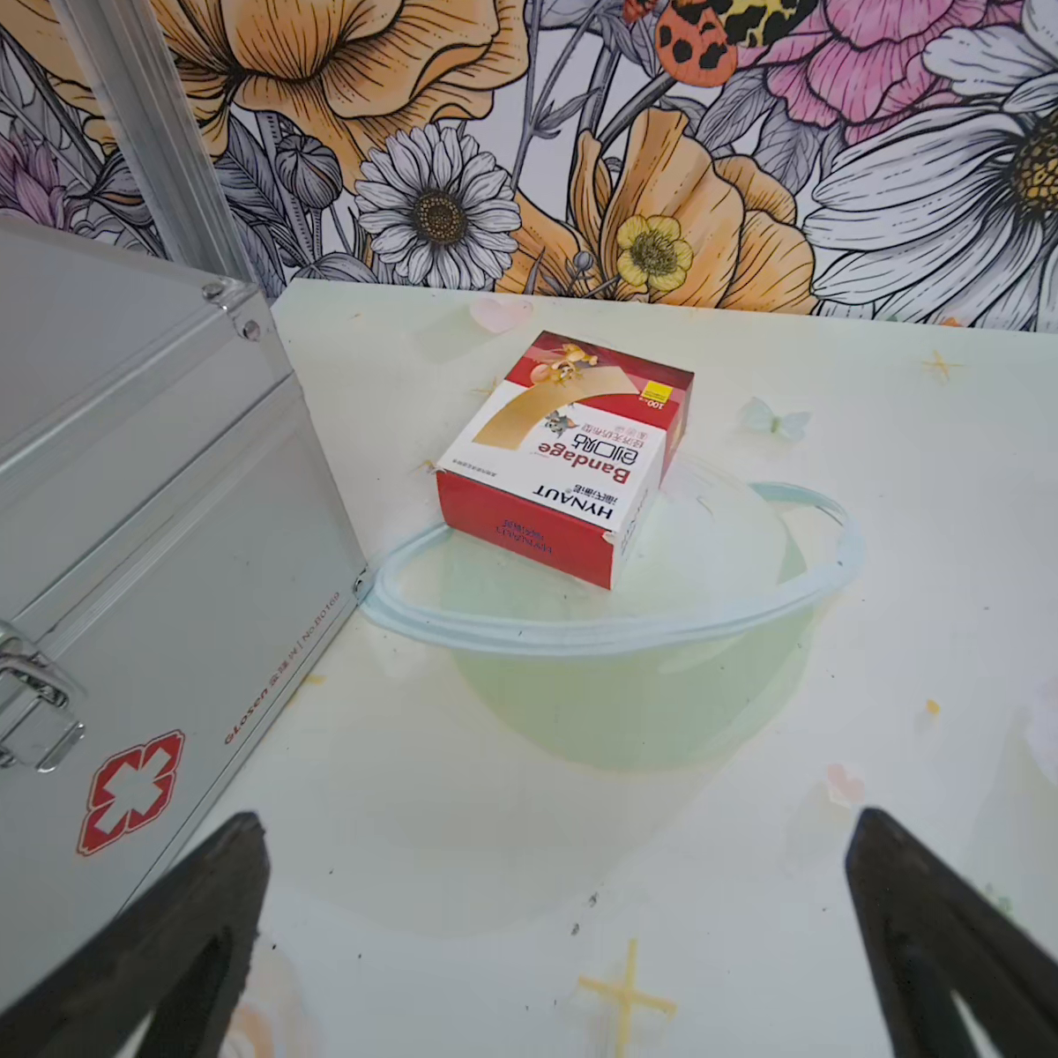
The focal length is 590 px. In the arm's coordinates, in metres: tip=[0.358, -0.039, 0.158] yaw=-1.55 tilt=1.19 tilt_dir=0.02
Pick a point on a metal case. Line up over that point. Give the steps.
Metal case: at (11, 503)
Spot straight below the gripper: (569, 968)
Offset right in the image: about -0.137 m
Offset up in the image: about 0.075 m
Image right, in the arm's axes = (cos(yaw), sin(yaw)) = (cos(-1.55), sin(-1.55)) = (0.021, -1.000)
Image up, in the arm's axes = (-sin(yaw), cos(yaw)) = (1.000, 0.021)
Move = offset right * image right + offset up * image up = -0.137 * (0.021, -1.000) + 0.075 * (1.000, 0.021) = (0.072, 0.139) m
Target = tip + move = (0.358, -0.039) + (0.072, 0.139) = (0.430, 0.100) m
Distance to move = sqrt(0.072^2 + 0.139^2) = 0.157 m
Lined up to begin with (within 0.02 m)? 0.157 >= 0.02, so no
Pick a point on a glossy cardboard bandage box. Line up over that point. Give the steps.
Glossy cardboard bandage box: at (566, 459)
Spot straight below the gripper: (569, 968)
Offset right in the image: about 0.000 m
Offset up in the image: about 0.200 m
Image right, in the arm's axes = (cos(yaw), sin(yaw)) = (cos(-1.55), sin(-1.55)) = (0.021, -1.000)
Image up, in the arm's axes = (-sin(yaw), cos(yaw)) = (1.000, 0.021)
Move = offset right * image right + offset up * image up = 0.000 * (0.021, -1.000) + 0.200 * (1.000, 0.021) = (0.200, 0.004) m
Target = tip + move = (0.358, -0.039) + (0.200, 0.004) = (0.558, -0.035) m
Distance to move = sqrt(0.200^2 + 0.004^2) = 0.200 m
Lined up to begin with (within 0.02 m)? 0.200 >= 0.02, so no
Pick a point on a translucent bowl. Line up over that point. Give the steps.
Translucent bowl: at (839, 549)
Spot straight below the gripper: (569, 968)
Offset right in the image: about 0.153 m
Offset up in the image: about 0.179 m
Image right, in the arm's axes = (cos(yaw), sin(yaw)) = (cos(-1.55), sin(-1.55)) = (0.021, -1.000)
Image up, in the arm's axes = (-sin(yaw), cos(yaw)) = (1.000, 0.021)
Move = offset right * image right + offset up * image up = 0.153 * (0.021, -1.000) + 0.179 * (1.000, 0.021) = (0.182, -0.149) m
Target = tip + move = (0.358, -0.039) + (0.182, -0.149) = (0.540, -0.188) m
Distance to move = sqrt(0.182^2 + (-0.149)^2) = 0.235 m
Lined up to begin with (within 0.02 m)? 0.235 >= 0.02, so no
